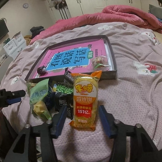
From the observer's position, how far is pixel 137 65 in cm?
17.8

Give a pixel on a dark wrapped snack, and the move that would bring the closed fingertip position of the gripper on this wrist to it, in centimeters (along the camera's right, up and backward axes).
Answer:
(41,70), offset (-14.4, 8.5, -11.9)

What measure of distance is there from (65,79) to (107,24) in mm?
480

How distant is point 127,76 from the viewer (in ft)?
0.522

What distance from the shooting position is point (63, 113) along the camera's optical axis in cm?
9.4

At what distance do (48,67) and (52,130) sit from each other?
0.259 m

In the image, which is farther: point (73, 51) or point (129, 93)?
point (73, 51)

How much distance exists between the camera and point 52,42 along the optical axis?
0.418 m

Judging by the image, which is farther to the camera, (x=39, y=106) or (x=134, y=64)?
(x=134, y=64)

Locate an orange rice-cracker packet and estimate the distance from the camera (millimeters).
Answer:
(84, 102), 110 millimeters

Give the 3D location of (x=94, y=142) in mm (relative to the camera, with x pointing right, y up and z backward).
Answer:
(22, -105, -99)

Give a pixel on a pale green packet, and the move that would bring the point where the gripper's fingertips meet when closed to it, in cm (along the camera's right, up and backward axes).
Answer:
[39,96], offset (-9.3, 1.7, -1.7)

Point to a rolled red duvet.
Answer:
(115, 16)

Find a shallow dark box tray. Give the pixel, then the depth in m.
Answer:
[114,64], 0.170 m

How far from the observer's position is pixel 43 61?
1.053 ft

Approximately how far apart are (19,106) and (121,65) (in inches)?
14.23

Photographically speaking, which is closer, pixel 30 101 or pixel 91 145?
pixel 91 145

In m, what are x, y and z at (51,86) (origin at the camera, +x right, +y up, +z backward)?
(-0.081, -0.015, -0.199)

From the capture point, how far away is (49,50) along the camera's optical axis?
14.52 inches

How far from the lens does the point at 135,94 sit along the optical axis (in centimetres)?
12.8

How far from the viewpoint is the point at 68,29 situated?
23.60 inches

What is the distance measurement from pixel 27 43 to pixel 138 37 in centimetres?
185.3

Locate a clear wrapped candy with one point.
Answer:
[99,63]
